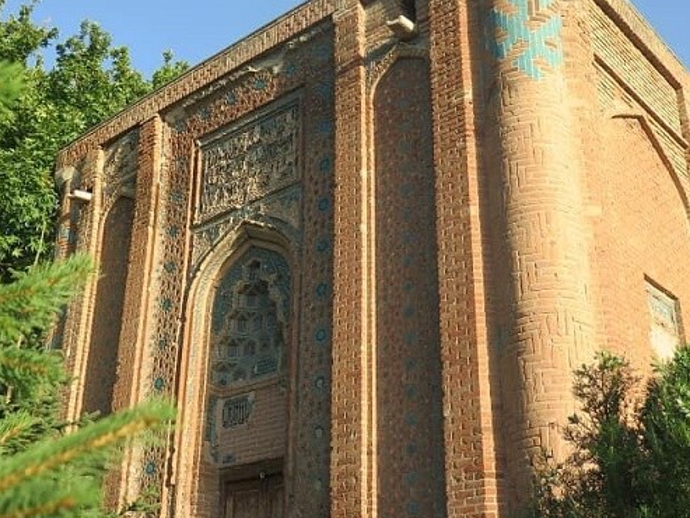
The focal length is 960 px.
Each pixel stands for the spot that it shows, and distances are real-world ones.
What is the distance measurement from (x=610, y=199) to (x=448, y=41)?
233cm

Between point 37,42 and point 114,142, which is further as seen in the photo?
point 37,42

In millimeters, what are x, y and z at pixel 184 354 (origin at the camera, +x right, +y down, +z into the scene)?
(-1950, 1160, 11567)

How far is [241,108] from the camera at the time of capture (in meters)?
12.3

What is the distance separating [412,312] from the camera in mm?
9153

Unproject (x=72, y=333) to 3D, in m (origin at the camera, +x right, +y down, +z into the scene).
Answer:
(-3.89, 1.07, 13.56)

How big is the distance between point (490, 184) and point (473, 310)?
126cm

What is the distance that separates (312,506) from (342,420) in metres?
0.87

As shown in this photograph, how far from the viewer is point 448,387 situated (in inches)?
329

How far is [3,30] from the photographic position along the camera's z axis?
20562 mm

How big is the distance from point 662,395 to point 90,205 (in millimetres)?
10959

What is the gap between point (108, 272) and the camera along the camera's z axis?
540 inches

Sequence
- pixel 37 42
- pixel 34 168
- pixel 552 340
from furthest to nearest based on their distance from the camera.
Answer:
pixel 37 42 → pixel 34 168 → pixel 552 340

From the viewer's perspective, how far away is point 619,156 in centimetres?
1070

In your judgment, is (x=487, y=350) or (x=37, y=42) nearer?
(x=487, y=350)

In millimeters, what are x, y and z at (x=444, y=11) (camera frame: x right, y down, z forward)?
(1033, -2571, 9946)

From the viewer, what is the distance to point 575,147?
9050 millimetres

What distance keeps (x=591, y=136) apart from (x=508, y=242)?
68.5 inches

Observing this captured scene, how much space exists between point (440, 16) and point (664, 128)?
3697 millimetres

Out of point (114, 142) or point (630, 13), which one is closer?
point (630, 13)

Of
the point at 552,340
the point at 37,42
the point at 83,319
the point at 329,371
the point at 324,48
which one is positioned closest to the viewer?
the point at 552,340

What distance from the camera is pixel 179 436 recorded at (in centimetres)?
1098

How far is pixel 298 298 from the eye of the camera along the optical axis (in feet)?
34.1
